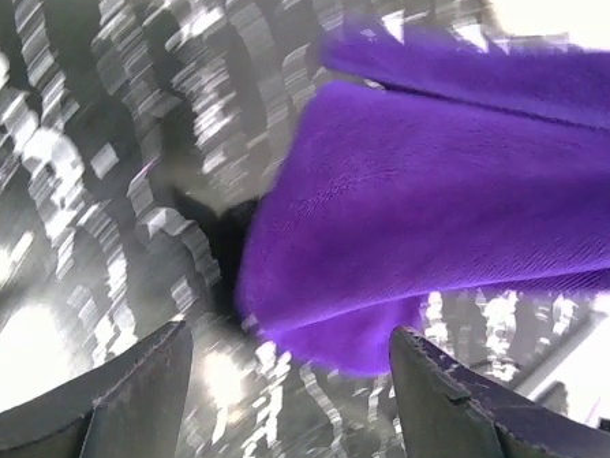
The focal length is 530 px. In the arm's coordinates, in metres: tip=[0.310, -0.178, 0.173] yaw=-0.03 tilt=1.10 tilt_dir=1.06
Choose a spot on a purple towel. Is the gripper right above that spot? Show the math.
Purple towel: at (554, 170)
Where the gripper would land: (76, 315)
Gap right in the picture ≈ 0.087 m
Gap up in the picture ≈ 0.057 m
Picture right, in the arm's axes = (cos(yaw), sin(yaw)) = (cos(-0.03), sin(-0.03)) = (1.000, -0.030)
Picture up, in the arm's axes = (-sin(yaw), cos(yaw)) = (0.030, 1.000)
Move = gap right × picture right + gap up × picture up = 0.087 × (1.000, -0.030) + 0.057 × (0.030, 1.000) = (0.089, 0.054) m
Target = tip + move = (0.310, -0.178) + (0.089, 0.054) = (0.399, -0.124) m
Length of the move = √(0.089² + 0.054²) = 0.104 m
Lined up (within 0.02 m)? 0.104 ≥ 0.02, so no
